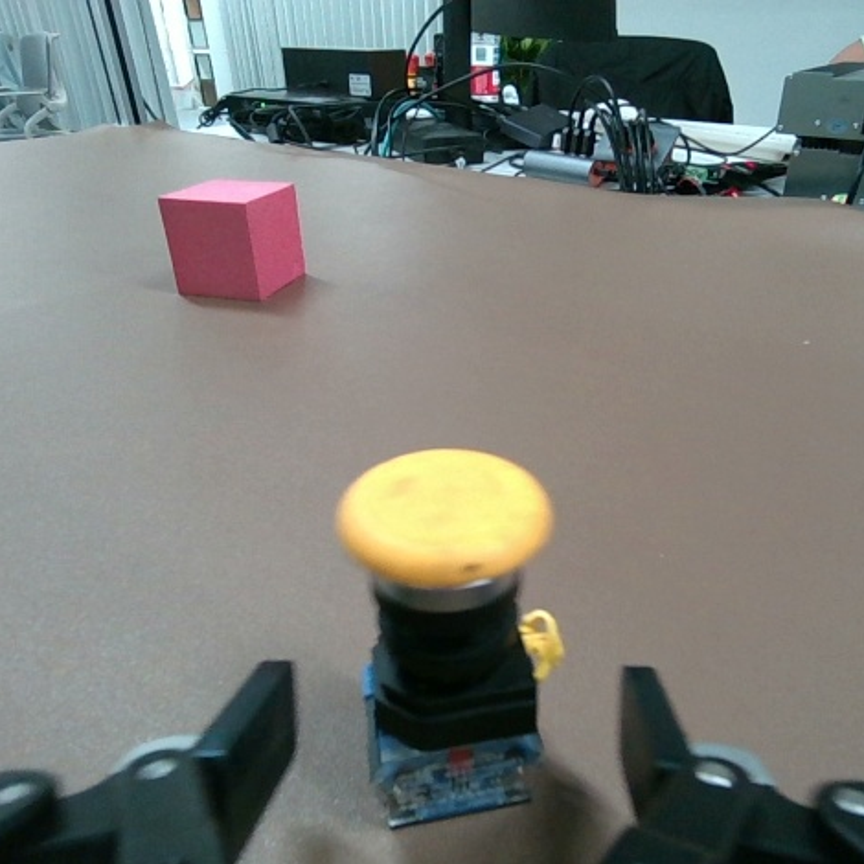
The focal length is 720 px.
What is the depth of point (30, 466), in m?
0.28
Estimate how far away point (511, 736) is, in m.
0.14
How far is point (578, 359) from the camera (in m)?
0.36
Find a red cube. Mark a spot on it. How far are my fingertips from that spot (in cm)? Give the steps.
Where the fingertips would meet: pixel (457, 718), depth ≈ 16.4 cm
Red cube: pixel (232, 230), depth ≈ 41.3 cm
Forward = object depth - fingertip depth = 41.3 - 16.4 = 24.9 cm
Right of the fingertips ≈ -14.7 cm
Down from the fingertips ≈ -18.9 cm
Straight-line distance = sqrt(forward^2 + right^2 + down^2) = sqrt(24.9^2 + (-14.7)^2 + (-18.9)^2) = 34.5 cm
